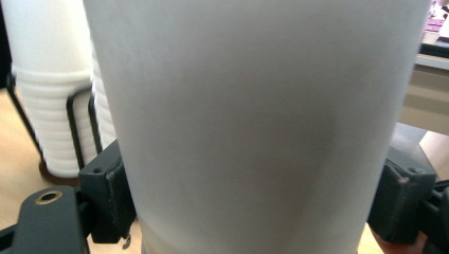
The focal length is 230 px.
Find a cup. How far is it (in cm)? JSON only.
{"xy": [254, 115], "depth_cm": 4.3}
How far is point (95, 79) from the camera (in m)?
0.20
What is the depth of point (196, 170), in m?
0.05
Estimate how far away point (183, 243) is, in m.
0.06
